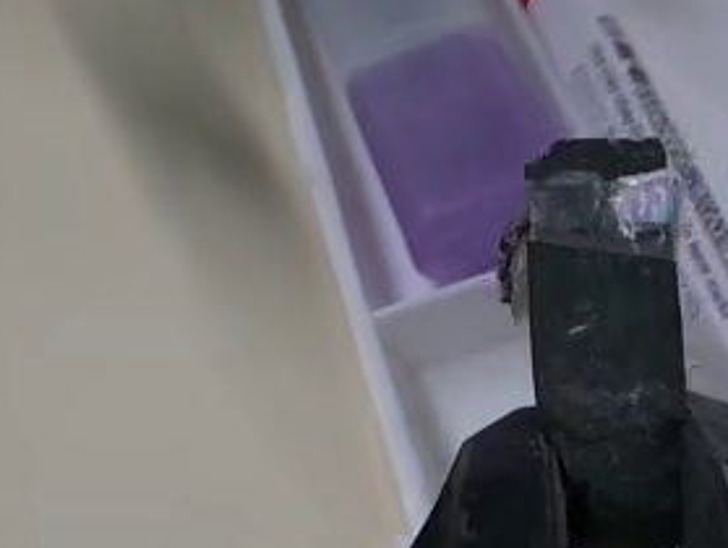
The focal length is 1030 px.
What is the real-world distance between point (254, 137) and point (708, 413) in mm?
112

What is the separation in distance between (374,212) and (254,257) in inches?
0.82

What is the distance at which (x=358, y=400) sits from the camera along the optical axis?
0.15 m

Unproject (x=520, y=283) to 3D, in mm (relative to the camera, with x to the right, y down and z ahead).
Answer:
(18, 1, 113)

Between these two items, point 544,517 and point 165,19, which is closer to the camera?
point 544,517

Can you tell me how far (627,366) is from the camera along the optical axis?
0.306ft

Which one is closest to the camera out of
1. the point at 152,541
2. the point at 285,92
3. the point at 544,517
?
the point at 544,517

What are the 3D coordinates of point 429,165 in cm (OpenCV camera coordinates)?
(1.0, -1.6, 15.4)

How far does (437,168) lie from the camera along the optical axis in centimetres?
15.3

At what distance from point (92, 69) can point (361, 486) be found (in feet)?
0.34

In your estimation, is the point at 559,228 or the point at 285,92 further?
the point at 285,92

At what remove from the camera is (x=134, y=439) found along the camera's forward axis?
0.508 ft

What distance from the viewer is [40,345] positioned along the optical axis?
168 mm

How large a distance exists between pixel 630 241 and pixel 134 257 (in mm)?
99

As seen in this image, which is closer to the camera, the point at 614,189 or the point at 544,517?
the point at 544,517

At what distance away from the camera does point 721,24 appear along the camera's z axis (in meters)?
0.17

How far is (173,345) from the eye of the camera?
16.3cm

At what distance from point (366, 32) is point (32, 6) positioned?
2.84 inches

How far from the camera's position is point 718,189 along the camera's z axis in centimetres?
15.0

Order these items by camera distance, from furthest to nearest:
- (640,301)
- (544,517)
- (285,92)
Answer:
(285,92), (640,301), (544,517)

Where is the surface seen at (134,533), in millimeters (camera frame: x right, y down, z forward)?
(-31, 36, 146)

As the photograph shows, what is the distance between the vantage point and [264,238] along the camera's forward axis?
17.1 cm
